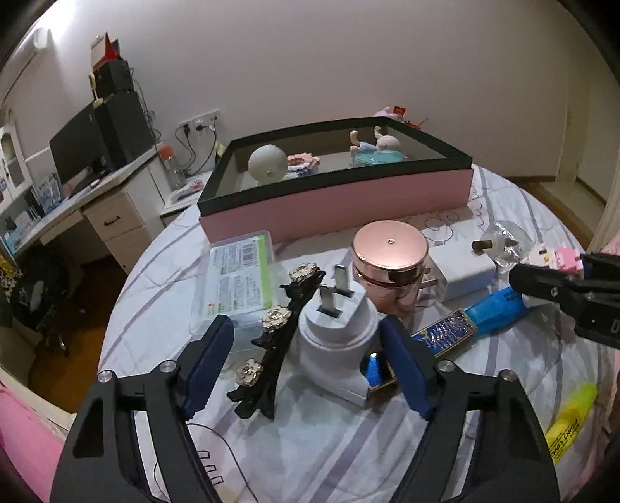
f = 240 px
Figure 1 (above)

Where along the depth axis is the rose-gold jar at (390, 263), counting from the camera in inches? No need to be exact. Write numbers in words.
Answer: five inches
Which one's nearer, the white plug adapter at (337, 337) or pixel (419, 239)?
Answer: the white plug adapter at (337, 337)
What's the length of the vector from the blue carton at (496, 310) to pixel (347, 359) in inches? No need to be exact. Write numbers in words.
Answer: four inches
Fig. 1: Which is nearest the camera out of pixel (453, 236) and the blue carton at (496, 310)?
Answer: the blue carton at (496, 310)
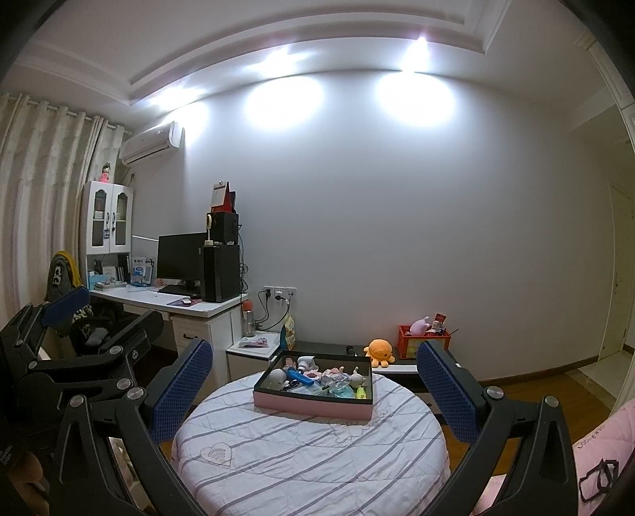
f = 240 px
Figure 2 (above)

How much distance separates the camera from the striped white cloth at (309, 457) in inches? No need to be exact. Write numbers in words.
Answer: fourteen inches
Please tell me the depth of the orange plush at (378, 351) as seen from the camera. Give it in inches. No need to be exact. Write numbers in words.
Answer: fifty-two inches
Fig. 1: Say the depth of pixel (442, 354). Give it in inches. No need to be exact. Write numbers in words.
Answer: four inches
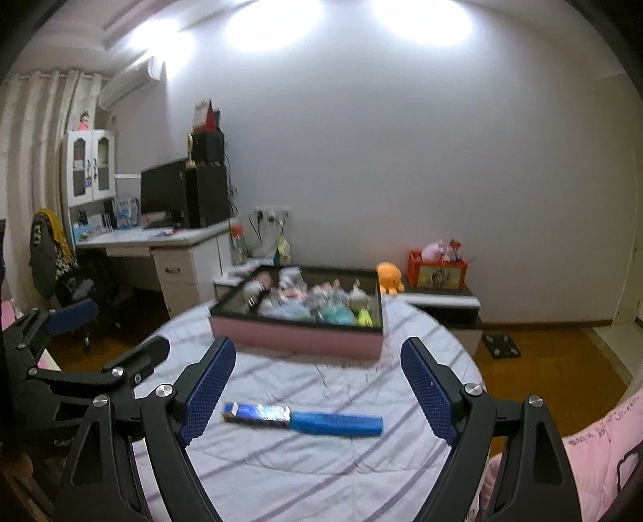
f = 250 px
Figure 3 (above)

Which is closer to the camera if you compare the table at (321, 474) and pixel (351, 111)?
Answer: the table at (321, 474)
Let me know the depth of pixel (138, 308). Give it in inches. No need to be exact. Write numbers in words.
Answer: seventy-two inches
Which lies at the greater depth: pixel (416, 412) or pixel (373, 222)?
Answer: pixel (373, 222)
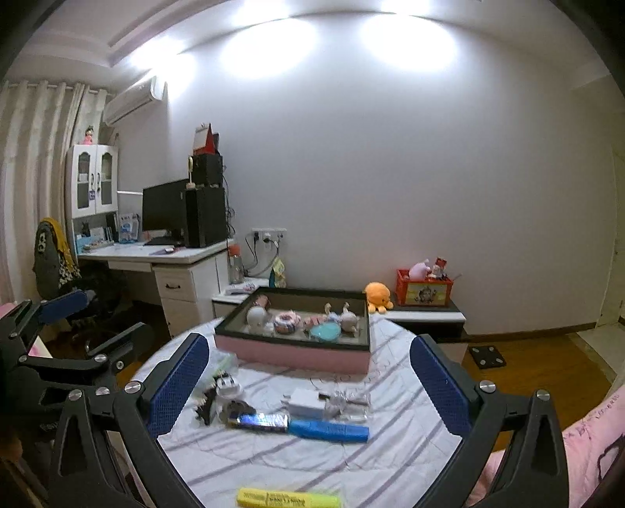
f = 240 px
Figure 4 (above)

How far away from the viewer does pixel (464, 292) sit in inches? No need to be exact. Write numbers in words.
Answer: fifty-five inches
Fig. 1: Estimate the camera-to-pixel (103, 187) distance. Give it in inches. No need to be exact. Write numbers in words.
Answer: twenty-seven inches
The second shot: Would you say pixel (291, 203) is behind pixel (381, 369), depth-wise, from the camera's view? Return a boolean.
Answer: true
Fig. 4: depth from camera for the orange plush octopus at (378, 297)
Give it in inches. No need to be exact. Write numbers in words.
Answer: forty-nine inches
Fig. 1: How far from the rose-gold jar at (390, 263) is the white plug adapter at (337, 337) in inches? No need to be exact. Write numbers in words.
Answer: two inches
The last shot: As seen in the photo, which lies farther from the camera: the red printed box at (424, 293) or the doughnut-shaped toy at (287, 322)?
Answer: the red printed box
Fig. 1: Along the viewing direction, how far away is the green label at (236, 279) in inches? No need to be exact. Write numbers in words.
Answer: six inches
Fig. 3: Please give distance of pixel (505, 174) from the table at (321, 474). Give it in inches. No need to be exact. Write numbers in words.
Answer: sixty-eight inches
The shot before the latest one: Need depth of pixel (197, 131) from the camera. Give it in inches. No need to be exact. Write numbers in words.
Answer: forty-five inches
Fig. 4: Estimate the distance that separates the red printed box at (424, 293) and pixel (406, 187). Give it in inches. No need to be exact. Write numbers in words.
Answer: twenty-five inches
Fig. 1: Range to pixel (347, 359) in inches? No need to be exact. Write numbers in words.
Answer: four inches
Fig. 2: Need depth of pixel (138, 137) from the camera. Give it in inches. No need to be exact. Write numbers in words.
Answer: sixty-nine inches
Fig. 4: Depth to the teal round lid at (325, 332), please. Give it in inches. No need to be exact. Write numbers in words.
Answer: seventeen inches
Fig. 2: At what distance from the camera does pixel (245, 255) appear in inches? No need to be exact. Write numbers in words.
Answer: sixty-nine inches
